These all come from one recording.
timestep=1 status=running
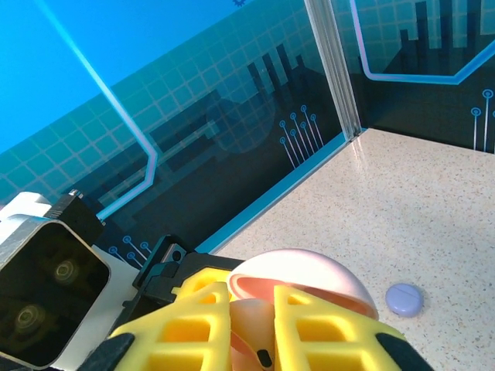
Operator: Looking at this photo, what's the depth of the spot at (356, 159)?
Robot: around 75.2 cm
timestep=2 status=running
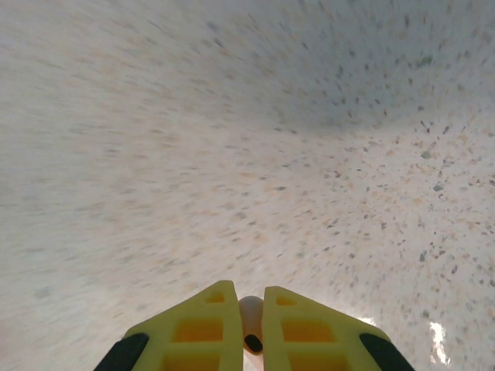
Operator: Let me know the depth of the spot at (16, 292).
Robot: around 22.8 cm
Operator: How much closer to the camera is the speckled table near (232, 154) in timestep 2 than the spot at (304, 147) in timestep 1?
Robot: 67.0 cm
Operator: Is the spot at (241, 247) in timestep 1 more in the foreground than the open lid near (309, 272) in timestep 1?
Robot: no
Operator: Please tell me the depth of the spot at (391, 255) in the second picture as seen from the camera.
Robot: around 15.9 cm
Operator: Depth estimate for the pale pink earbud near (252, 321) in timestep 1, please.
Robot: around 8.4 cm
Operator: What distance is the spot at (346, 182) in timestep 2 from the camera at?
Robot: around 15.9 cm
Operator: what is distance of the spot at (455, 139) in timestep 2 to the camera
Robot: around 14.4 cm
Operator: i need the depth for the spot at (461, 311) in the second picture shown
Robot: around 15.5 cm
